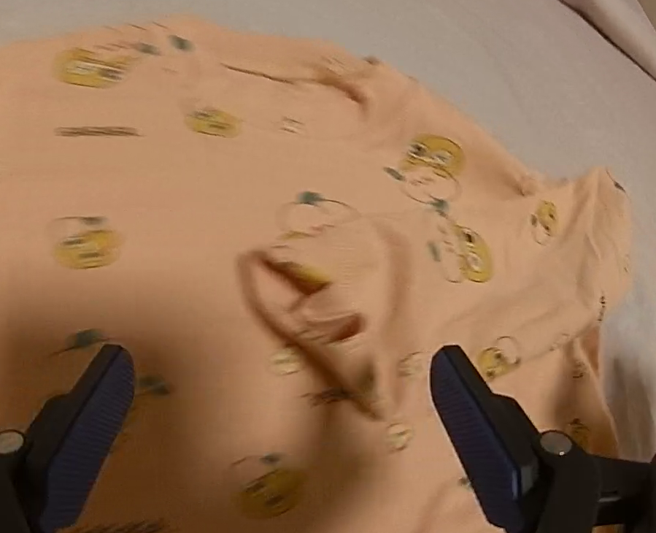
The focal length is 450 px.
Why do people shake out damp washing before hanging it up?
Shaking it out loosens creases and helps it dry more evenly.
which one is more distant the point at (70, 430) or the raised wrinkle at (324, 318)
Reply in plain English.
Between the point at (70, 430) and the raised wrinkle at (324, 318), the one lying at greater depth is the raised wrinkle at (324, 318).
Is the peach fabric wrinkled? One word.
Yes
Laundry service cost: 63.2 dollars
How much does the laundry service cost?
63.2 dollars
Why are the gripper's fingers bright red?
They're black and dark blue, not red.
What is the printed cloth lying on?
It is lying on a pale, greyish-white surface that looks like fabric.
